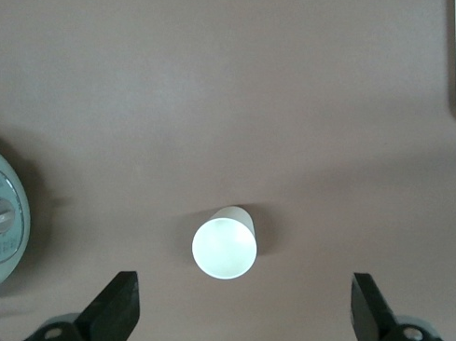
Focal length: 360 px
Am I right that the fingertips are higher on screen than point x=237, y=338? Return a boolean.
true
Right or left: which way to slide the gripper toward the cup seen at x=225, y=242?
left
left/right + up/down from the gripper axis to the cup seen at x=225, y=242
4.0 centimeters left, 6.3 centimeters down
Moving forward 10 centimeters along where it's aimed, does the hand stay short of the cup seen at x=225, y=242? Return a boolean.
true
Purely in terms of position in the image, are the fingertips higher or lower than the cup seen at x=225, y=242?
lower
